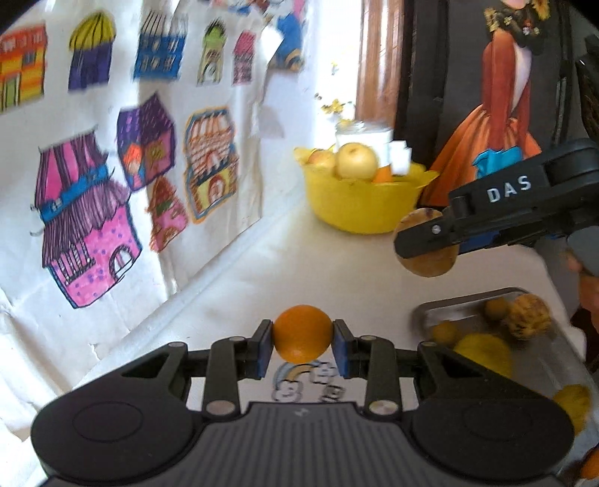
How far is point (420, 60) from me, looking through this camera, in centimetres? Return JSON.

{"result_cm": 51.4}

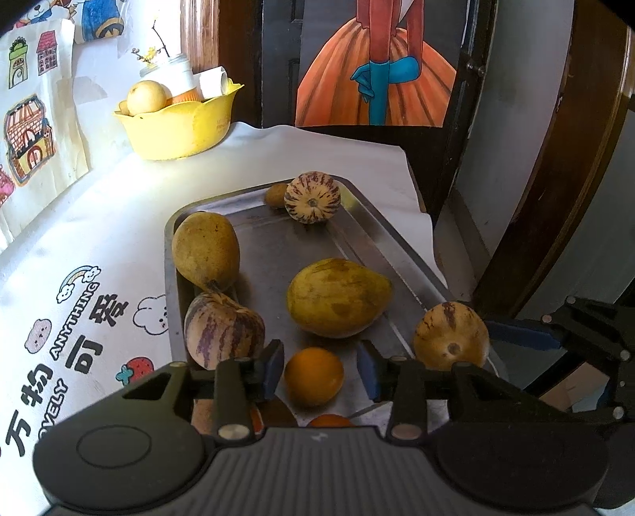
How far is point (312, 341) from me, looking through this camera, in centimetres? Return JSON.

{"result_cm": 19.8}

